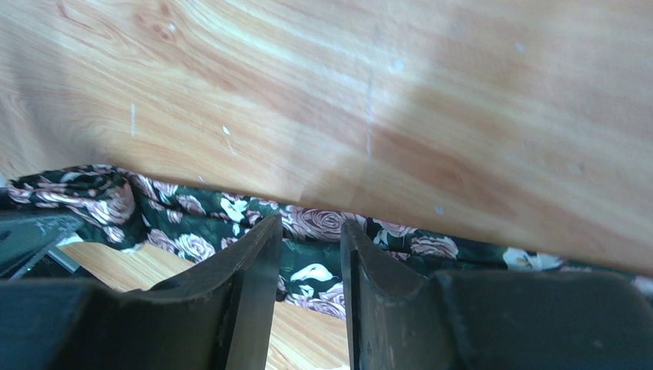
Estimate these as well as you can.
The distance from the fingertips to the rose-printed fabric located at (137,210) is 5 in.
